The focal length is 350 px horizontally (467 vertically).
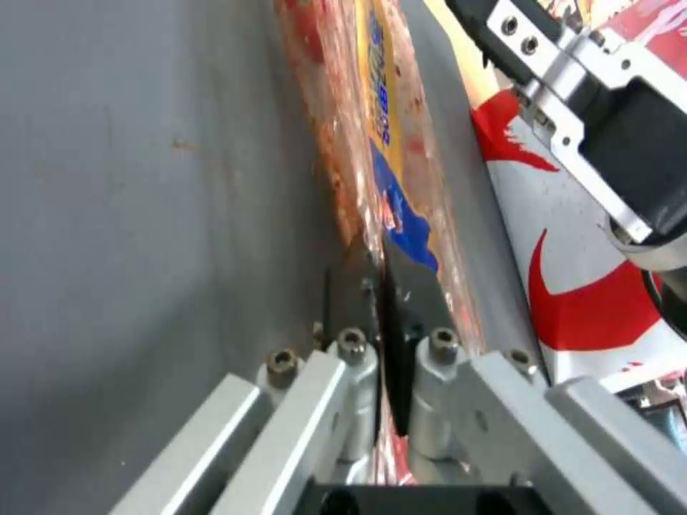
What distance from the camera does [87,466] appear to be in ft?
0.275

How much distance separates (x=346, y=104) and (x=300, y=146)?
0.047m

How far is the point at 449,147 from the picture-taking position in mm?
357

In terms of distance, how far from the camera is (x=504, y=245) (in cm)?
40.0

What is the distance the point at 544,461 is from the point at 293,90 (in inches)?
6.81

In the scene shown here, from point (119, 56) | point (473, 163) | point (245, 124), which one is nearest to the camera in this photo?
point (119, 56)

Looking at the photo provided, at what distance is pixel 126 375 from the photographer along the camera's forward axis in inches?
3.75

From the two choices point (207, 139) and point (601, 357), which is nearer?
point (207, 139)

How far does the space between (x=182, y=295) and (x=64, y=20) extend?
7.6cm

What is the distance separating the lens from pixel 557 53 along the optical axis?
133mm

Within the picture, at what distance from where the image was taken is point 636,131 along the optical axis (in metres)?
0.128

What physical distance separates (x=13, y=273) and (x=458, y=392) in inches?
4.37

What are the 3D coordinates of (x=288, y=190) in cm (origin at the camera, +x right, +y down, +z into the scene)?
(-2.6, -2.4, 16.4)

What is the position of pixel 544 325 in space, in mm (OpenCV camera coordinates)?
(218, 55, 377)

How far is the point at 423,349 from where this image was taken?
94 millimetres

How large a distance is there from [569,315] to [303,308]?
327mm

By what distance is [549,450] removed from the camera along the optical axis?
0.061 meters

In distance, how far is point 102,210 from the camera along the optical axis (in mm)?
103

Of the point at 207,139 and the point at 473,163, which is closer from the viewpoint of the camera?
the point at 207,139

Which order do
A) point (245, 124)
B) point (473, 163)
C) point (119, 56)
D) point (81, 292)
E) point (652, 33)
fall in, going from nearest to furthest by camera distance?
point (81, 292), point (119, 56), point (245, 124), point (652, 33), point (473, 163)

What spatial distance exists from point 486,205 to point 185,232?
1.152 feet

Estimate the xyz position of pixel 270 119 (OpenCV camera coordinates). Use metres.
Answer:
(-0.036, -0.050, 0.169)

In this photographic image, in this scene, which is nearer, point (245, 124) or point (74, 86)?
point (74, 86)
